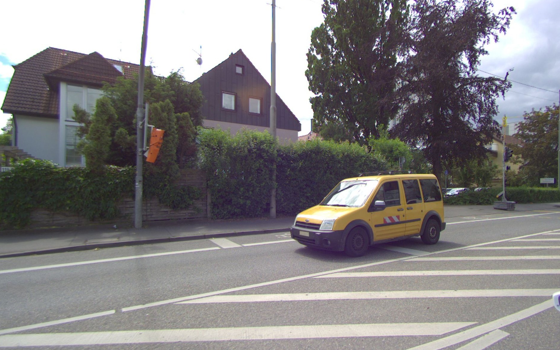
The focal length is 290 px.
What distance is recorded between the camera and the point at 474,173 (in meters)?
42.8

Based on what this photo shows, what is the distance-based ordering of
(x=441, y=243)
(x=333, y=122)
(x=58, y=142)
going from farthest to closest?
(x=333, y=122) > (x=58, y=142) > (x=441, y=243)

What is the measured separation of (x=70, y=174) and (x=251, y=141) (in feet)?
20.1

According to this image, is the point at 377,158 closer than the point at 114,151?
No

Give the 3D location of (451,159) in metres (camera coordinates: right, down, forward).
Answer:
(15.33, -1.34, 26.23)

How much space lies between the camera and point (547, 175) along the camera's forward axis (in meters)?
34.4

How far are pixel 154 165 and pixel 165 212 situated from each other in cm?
171

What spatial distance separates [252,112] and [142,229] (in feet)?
52.6

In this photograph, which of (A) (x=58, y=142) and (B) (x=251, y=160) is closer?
(B) (x=251, y=160)

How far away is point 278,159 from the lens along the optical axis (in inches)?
497

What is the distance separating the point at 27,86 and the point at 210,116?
36.0 feet

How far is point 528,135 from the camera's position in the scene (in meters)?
36.8

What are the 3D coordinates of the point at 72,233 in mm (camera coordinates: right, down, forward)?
(-5877, 1600, 8359)

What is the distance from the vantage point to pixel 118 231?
345 inches

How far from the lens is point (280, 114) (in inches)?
985

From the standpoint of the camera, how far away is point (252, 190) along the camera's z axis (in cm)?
1191

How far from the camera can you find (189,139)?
11.7 meters

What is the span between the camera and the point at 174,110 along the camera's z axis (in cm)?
1335

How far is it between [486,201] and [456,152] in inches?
174

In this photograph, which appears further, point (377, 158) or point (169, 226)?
point (377, 158)

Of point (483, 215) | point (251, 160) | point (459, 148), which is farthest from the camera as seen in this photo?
point (459, 148)

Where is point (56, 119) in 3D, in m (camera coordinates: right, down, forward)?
(-13.72, -3.30, 18.23)

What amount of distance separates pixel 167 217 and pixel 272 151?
483 cm
